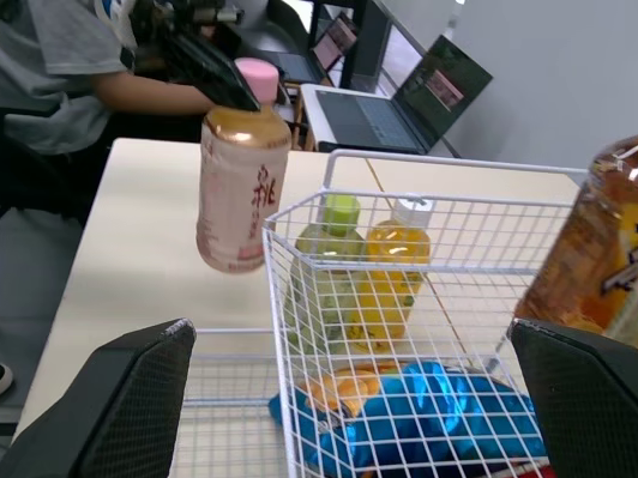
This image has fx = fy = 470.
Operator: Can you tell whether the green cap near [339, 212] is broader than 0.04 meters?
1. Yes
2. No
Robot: 2
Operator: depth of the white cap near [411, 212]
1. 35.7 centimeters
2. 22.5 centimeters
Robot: 1
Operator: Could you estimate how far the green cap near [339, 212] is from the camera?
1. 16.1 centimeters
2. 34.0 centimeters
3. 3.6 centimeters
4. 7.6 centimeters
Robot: 2
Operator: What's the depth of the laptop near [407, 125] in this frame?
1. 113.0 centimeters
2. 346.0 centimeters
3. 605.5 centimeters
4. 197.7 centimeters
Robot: 1
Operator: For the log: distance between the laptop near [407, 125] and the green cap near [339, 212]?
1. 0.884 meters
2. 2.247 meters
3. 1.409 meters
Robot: 1
